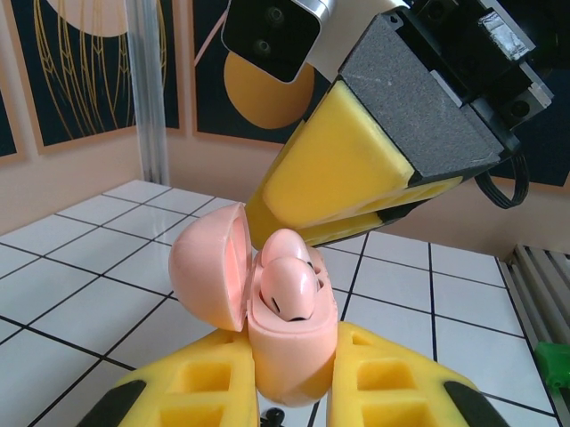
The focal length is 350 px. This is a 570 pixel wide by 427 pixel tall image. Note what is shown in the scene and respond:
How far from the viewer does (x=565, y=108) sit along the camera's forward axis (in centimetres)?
50.9

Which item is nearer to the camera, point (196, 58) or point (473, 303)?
point (473, 303)

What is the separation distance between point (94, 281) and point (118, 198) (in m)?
0.27

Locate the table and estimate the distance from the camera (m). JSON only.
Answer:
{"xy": [81, 258], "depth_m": 0.474}

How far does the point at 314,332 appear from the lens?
0.229ft

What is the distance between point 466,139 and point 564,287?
20.88 inches

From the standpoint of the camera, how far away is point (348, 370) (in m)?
0.07

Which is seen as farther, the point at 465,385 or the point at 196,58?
the point at 196,58

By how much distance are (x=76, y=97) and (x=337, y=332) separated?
2.159ft

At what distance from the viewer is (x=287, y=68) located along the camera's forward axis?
0.17 metres

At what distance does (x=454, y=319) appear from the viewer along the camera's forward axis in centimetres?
41.3

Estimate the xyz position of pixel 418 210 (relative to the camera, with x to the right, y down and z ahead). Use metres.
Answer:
(0.245, -0.009, 0.639)

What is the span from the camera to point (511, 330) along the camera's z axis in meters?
0.40

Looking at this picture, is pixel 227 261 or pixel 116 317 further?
pixel 116 317

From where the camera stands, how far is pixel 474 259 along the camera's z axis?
0.55 m

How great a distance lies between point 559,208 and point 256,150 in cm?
53.3

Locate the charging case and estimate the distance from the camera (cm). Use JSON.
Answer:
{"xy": [287, 348], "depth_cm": 7.0}

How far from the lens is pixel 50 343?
1.114 feet

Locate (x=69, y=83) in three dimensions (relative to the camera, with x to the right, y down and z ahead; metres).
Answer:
(-0.348, -0.216, 0.569)
